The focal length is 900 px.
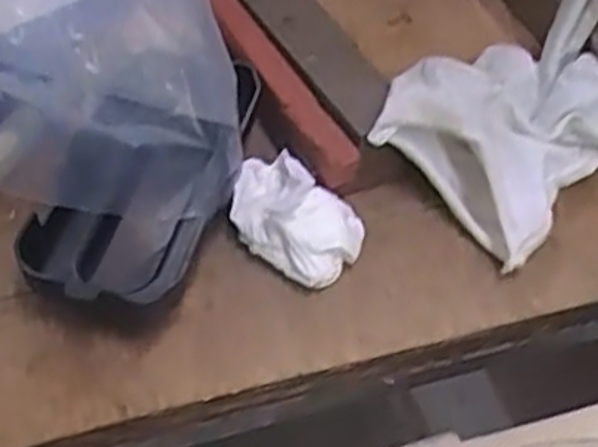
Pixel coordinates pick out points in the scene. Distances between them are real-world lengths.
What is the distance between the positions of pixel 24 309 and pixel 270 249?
0.078 meters

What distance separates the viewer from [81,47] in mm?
299

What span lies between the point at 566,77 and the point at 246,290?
143 millimetres

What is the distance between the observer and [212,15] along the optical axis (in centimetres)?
31.1

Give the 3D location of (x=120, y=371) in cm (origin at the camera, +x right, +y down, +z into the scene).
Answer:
(-5.3, 4.4, 26.8)

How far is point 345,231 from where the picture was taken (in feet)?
0.947

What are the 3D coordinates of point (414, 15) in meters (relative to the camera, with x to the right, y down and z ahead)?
(0.049, -0.089, 0.379)

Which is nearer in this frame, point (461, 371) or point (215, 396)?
point (215, 396)

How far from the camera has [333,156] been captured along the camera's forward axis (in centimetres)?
29.1

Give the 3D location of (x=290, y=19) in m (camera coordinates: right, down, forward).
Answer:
(-0.003, -0.075, 0.327)

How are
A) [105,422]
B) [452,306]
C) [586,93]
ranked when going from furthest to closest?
[586,93] → [452,306] → [105,422]

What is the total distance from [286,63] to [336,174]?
52 millimetres

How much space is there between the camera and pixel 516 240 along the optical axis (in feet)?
0.936

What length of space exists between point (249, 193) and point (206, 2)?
0.232 ft

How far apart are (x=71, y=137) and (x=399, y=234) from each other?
0.114 meters

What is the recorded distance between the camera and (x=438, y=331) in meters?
0.280

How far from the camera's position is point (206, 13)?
1.009 feet

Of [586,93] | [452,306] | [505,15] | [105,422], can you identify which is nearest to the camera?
[105,422]

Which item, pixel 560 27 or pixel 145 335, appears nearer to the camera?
pixel 145 335

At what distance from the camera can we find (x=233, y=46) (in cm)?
31.6

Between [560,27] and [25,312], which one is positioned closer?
[25,312]

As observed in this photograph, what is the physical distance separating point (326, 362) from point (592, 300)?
9.1cm

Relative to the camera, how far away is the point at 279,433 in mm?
331
